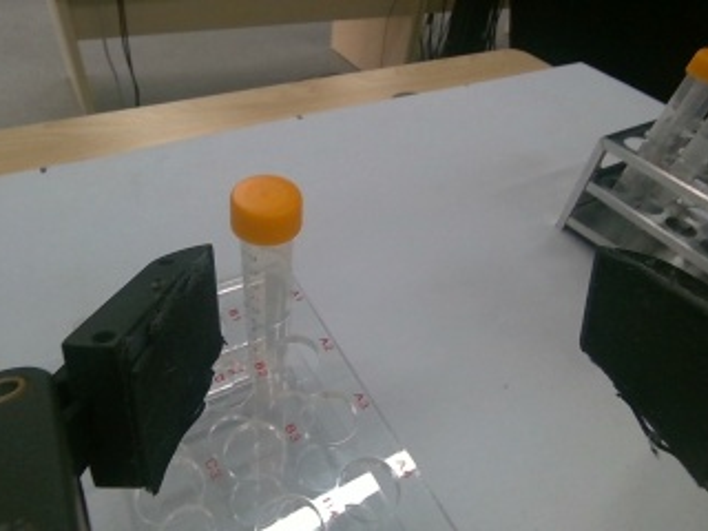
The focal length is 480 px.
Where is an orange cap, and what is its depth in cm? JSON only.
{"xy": [264, 193], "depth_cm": 14.0}
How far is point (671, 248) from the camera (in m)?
0.283
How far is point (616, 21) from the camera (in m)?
1.128
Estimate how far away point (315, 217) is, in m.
0.324
